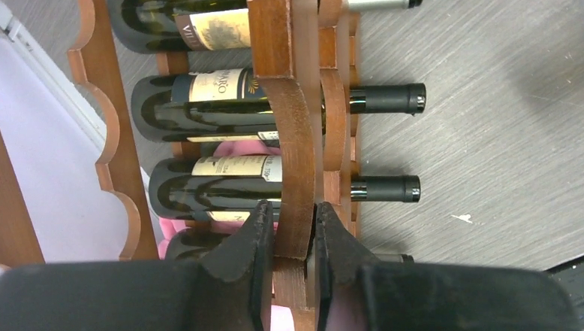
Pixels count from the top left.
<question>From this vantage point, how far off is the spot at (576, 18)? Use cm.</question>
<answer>28.3</answer>
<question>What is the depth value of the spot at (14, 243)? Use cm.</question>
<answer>20.9</answer>
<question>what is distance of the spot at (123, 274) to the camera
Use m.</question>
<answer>0.033</answer>
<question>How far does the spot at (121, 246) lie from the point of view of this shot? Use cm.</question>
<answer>47.6</answer>
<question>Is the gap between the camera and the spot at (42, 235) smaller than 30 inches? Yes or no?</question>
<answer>yes</answer>
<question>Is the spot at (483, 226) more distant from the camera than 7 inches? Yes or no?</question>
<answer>yes</answer>
